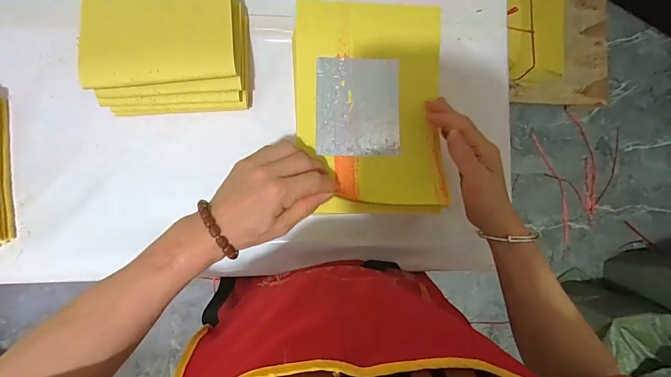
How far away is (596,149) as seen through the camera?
1.40 meters

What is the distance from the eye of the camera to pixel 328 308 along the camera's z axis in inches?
10.05

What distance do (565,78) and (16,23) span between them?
1624mm

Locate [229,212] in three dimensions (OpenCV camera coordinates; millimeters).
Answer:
(-89, 20, 293)

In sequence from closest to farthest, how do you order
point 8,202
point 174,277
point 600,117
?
point 174,277
point 8,202
point 600,117

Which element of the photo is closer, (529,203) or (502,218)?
(502,218)

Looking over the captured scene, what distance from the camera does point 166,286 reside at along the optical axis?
27.8 cm

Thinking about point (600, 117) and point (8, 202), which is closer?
point (8, 202)

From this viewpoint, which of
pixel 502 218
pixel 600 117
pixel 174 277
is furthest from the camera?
pixel 600 117

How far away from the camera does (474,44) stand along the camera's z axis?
445mm

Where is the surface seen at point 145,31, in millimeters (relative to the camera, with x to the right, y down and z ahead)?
(-199, -166, 368)

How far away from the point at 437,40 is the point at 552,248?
1.38 metres

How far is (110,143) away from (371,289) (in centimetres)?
36.0

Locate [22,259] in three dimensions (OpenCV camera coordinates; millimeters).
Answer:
(-362, 81, 416)

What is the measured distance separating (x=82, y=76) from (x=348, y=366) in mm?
376

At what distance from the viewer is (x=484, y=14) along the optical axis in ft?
1.47

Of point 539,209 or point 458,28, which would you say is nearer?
point 458,28

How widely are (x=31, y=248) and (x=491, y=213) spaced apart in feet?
1.69

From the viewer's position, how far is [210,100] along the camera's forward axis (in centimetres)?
39.7

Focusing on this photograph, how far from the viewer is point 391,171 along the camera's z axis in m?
0.36

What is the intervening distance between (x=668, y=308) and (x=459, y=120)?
4.616ft

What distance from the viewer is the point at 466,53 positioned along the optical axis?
44.4 cm

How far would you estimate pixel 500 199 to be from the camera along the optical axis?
1.071 ft
